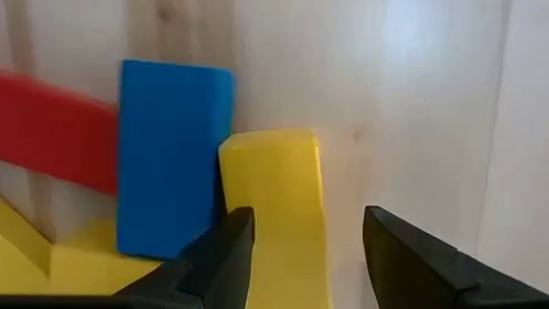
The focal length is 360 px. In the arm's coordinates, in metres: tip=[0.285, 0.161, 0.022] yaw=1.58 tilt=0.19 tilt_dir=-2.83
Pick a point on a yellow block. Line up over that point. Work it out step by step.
Yellow block: at (276, 223)
Where the gripper would land: (307, 223)
Offset right in the picture ≈ -0.010 m
Offset up in the picture ≈ 0.002 m
Picture right, in the arm's axes = (cos(yaw), sin(yaw)) = (cos(1.58), sin(1.58)) = (-0.009, 1.000)
Picture up, in the arm's axes = (-sin(yaw), cos(yaw)) = (-1.000, -0.009)
Move = offset right × picture right + offset up × picture up = -0.010 × (-0.009, 1.000) + 0.002 × (-1.000, -0.009) = (-0.002, -0.010) m
Goal = tip + move = (0.285, 0.161) + (-0.002, -0.010) = (0.283, 0.151) m
Length of the move = √((-0.002)² + (-0.010)²) = 0.010 m
Already lined up (within 0.02 m)? 0.010 < 0.02, so yes
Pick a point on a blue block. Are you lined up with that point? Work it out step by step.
Blue block: at (172, 157)
Where the gripper would land: (307, 223)
Offset right in the picture ≈ -0.040 m
Offset up in the picture ≈ 0.021 m
Picture right, in the arm's axes = (cos(yaw), sin(yaw)) = (cos(1.58), sin(1.58)) = (-0.009, 1.000)
Picture up, in the arm's axes = (-sin(yaw), cos(yaw)) = (-1.000, -0.009)
Move = offset right × picture right + offset up × picture up = -0.040 × (-0.009, 1.000) + 0.021 × (-1.000, -0.009) = (-0.021, -0.040) m
Goal = tip + move = (0.285, 0.161) + (-0.021, -0.040) = (0.264, 0.121) m
Length of the move = √((-0.021)² + (-0.040)²) = 0.045 m
Lined up (within 0.02 m)? 0.045 ≥ 0.02, so no
